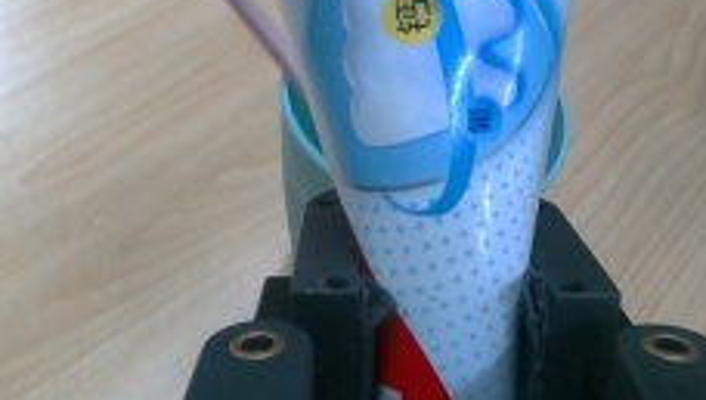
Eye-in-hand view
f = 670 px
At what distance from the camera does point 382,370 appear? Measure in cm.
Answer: 8.5
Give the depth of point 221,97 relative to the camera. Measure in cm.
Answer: 32.9
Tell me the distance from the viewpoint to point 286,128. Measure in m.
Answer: 0.194
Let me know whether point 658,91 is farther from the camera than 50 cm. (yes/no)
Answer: no
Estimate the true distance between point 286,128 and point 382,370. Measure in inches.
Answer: 4.7
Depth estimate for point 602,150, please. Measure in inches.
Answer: 13.3
